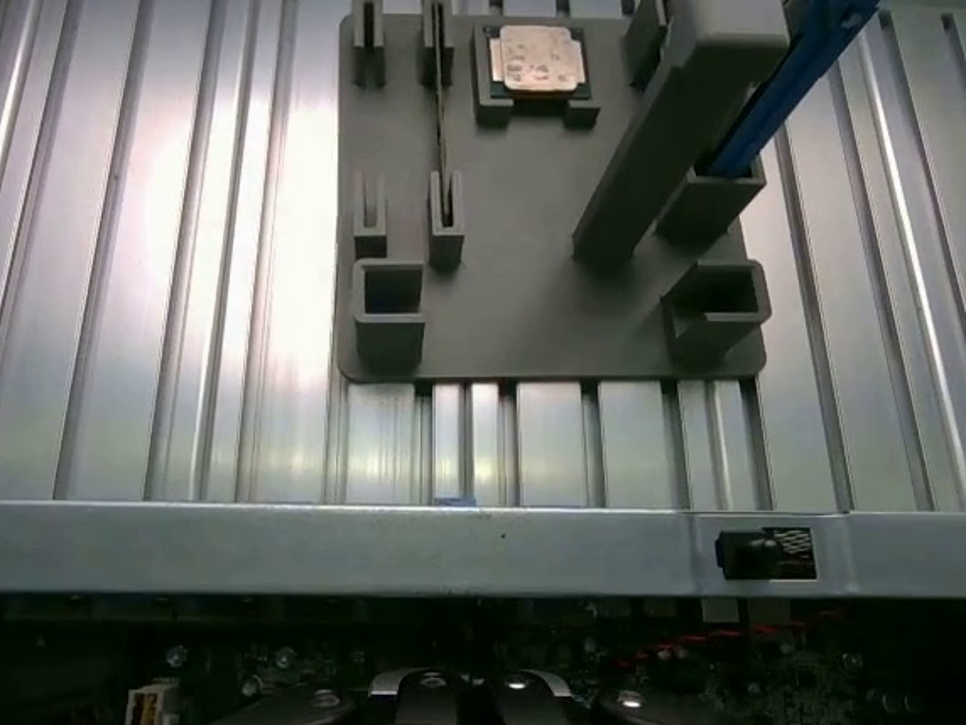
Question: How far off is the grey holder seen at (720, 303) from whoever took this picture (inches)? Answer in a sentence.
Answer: The depth is 12 inches.

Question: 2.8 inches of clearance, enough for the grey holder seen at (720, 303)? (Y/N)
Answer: Y

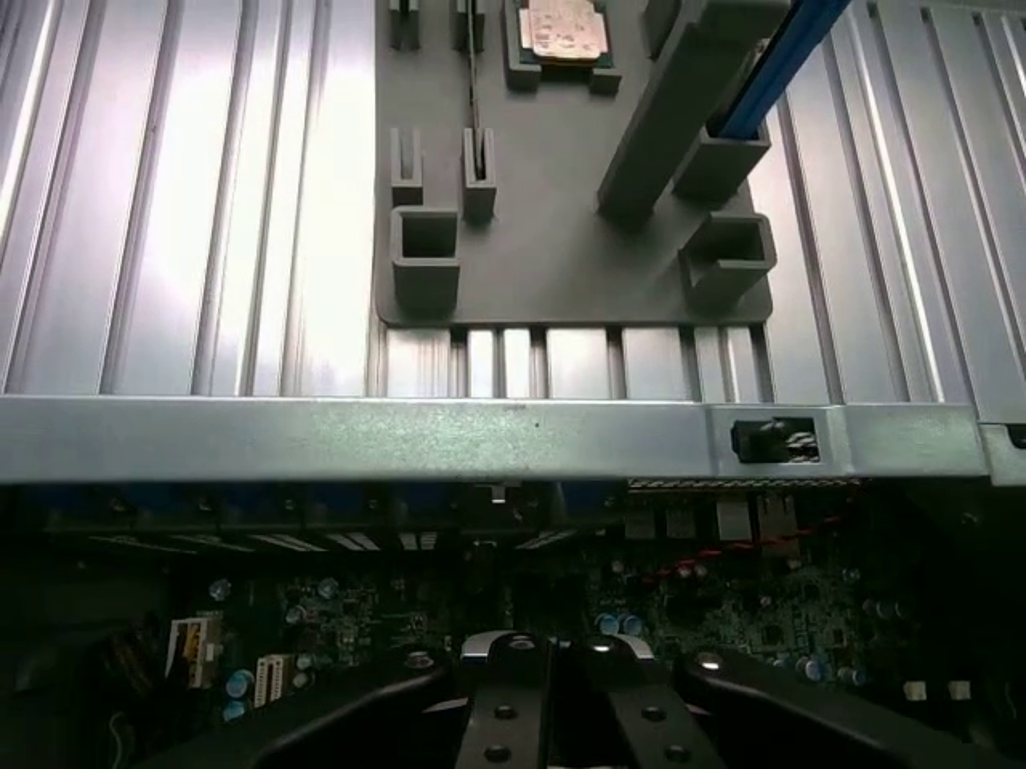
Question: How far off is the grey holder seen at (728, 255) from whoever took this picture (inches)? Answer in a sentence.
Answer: The depth is 13 inches.

